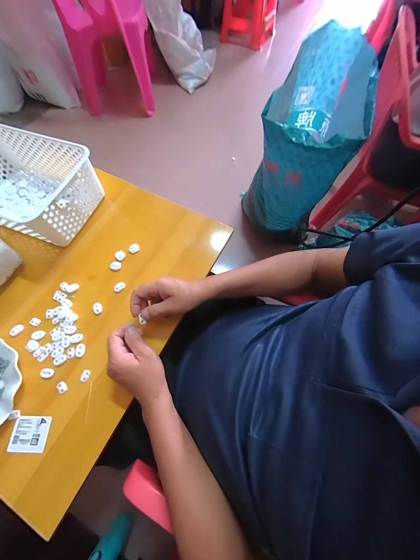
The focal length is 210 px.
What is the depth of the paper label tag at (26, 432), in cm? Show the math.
Edges: (6, 451), (51, 417)
True size ≈ 9.3 cm
Size in pixels = √((51 − 6)² + (451 − 417)²) = 56 px
Depth = focal length × true size / size in pixels = 210 × 9.3 / 56 = 34.9 cm
